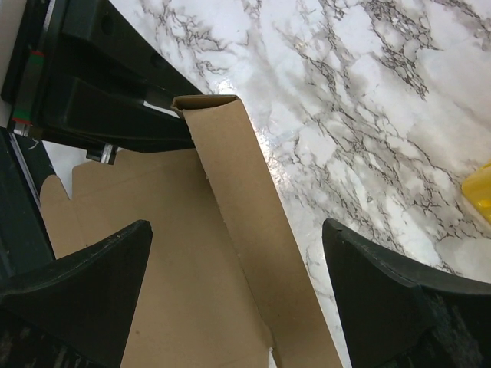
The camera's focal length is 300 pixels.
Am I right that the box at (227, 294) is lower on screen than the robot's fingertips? Yes.
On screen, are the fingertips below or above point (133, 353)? Above.
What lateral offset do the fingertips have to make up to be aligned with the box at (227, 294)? Left: 1.3 cm.
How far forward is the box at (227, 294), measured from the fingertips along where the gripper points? 2.5 cm.
